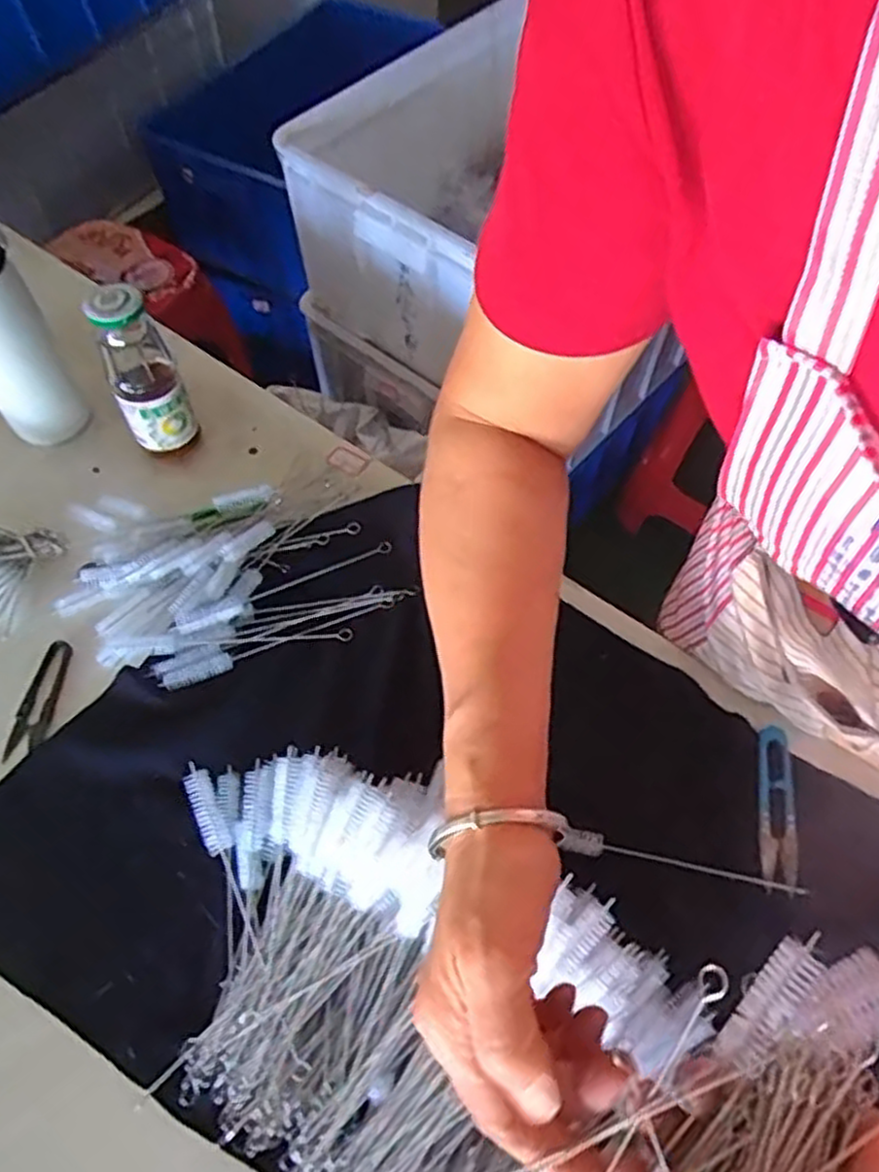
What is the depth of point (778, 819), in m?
0.541
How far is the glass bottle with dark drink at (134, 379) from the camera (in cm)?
65.2
